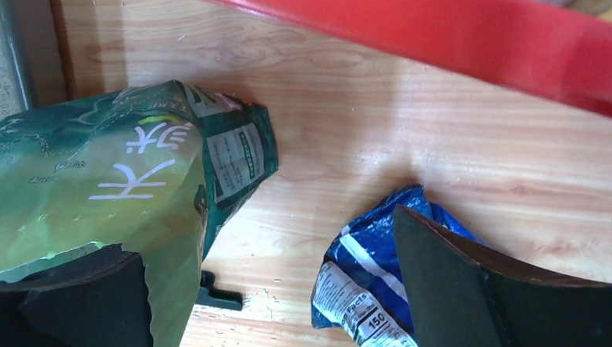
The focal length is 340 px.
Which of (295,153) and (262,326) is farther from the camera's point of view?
(262,326)

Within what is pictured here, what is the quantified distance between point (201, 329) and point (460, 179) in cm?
34.4

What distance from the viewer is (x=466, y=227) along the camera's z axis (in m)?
0.316

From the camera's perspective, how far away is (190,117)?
0.662ft

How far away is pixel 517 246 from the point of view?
1.034 feet

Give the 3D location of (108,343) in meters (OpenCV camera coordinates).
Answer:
(-0.045, 0.039, 0.074)

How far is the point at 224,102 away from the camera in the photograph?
0.266 meters

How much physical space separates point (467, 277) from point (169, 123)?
0.551 feet

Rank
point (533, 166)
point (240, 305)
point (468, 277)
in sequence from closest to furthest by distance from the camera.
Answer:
point (468, 277)
point (533, 166)
point (240, 305)

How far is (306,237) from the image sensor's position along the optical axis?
0.345 m

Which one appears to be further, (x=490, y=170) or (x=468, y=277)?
(x=490, y=170)

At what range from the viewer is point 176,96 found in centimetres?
21.4

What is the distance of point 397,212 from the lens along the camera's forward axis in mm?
141

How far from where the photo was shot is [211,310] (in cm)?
39.6

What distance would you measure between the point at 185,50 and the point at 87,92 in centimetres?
11.5

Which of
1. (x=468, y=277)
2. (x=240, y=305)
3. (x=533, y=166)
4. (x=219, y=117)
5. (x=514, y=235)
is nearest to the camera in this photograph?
(x=468, y=277)

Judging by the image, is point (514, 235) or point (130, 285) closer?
point (130, 285)

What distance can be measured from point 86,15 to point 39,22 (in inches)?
1.51

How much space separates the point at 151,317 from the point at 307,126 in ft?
0.763

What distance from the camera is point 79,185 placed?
16.2 centimetres

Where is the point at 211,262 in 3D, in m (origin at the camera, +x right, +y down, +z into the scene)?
(-0.106, 0.100, 0.373)

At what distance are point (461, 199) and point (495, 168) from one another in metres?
0.039

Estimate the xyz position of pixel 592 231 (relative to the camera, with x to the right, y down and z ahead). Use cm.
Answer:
(25.5, 5.2, 30.1)
